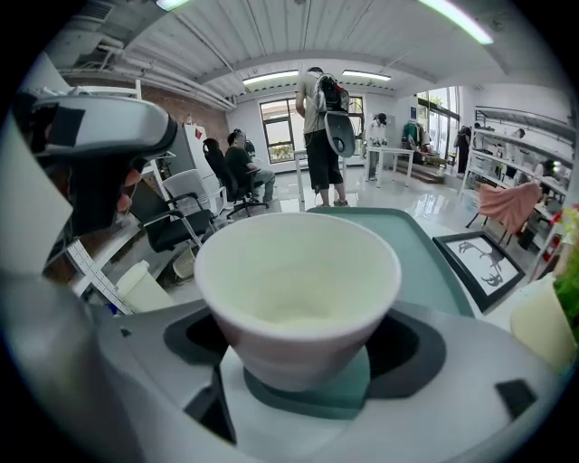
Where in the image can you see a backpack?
(331, 96)

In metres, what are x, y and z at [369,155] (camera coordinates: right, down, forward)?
(1.541, -1.494, 2.369)

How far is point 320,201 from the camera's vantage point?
211.1 centimetres

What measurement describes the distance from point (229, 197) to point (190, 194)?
1.862ft

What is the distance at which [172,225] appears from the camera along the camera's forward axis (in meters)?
1.040

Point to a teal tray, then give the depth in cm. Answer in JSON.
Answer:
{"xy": [412, 249], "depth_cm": 18.6}

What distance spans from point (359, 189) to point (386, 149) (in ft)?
2.956

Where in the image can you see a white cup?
(298, 272)

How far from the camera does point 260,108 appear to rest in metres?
3.407

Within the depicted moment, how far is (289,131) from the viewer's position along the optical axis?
391.3cm

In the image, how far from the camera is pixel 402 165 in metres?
3.101

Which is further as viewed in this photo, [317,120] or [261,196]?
[261,196]

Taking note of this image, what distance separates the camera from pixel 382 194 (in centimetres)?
203.9

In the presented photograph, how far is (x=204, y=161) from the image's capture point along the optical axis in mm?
1810

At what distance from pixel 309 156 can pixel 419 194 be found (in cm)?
216.0

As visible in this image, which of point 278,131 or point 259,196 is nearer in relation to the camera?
point 259,196

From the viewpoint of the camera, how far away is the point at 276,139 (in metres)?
4.059

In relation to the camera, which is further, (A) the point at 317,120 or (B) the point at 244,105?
(B) the point at 244,105

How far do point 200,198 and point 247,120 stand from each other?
155.31 inches

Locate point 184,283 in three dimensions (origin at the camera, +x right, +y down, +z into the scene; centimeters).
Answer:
(-99.0, 48.9, 100.0)
